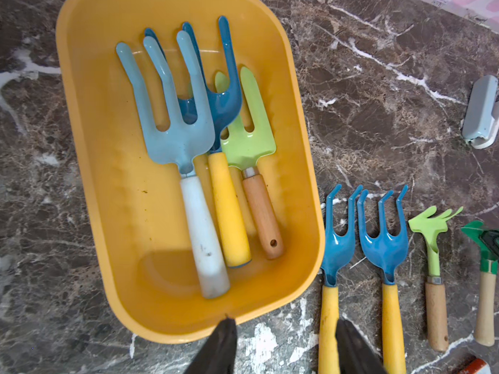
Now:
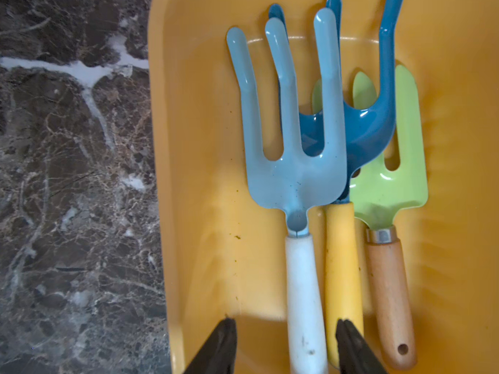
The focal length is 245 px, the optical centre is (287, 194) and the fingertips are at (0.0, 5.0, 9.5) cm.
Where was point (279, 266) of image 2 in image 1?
[180, 207]
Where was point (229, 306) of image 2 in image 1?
[145, 246]
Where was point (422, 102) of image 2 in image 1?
[261, 88]
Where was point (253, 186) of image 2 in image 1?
[151, 150]
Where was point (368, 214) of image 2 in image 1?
[241, 163]
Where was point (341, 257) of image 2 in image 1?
[221, 188]
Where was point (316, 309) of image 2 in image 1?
[208, 224]
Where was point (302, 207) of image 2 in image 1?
[189, 160]
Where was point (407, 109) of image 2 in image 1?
[252, 93]
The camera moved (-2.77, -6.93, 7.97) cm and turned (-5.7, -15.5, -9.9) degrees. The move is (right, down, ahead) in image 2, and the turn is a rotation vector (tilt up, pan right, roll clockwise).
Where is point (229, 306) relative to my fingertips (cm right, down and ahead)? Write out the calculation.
Same point in image 1: (145, 246)
Lens distortion: small
With the camera's turn undone = (145, 246) rotated by (5.7, 15.5, 9.9) degrees = (220, 200)
Parallax in y = 200 − 306 = -106 px
Pixels from centre = 200 − 194 = 6 px
Depth = (focal length × move down − pixels from centre × move ahead) ÷ parallax = (245 × (-6.93) − 6 × 7.97) ÷ (-106) = (-1697.85 − 47.82) ÷ (-106) = -1745.67 ÷ (-106) = 16.5 cm
Right of the camera ≈ -3.9 cm
Down from the camera ≈ 7.1 cm
Offset = (right, down, depth) − fingertips = (-3.9, 7.1, 16.5) − (0.0, 5.0, 9.5) = (-3.9, 2.1, 7.0) cm
Between the fingers? no
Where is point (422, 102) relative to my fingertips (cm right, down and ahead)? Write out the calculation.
Same point in image 1: (261, 88)
Lens distortion: small
With the camera's turn undone = (261, 88) rotated by (5.7, 15.5, 9.9) degrees = (350, 58)
Parallax in x = 350 − 422 = -72 px
Pixels from centre = 350 − 287 = 63 px
Depth = (focal length × move right − pixels from centre × move ahead) ÷ parallax = (245 × (-2.77) − 63 × 7.97) ÷ (-72) = (-678.65 − 502.11) ÷ (-72) = -1180.76 ÷ (-72) = 16.4 cm
Right of the camera ≈ 9.1 cm
Down from the camera ≈ -5.8 cm
Offset = (right, down, depth) − fingertips = (9.1, -5.8, 16.4) − (0.0, 5.0, 9.5) = (9.1, -10.8, 6.9) cm
Between the fingers? no
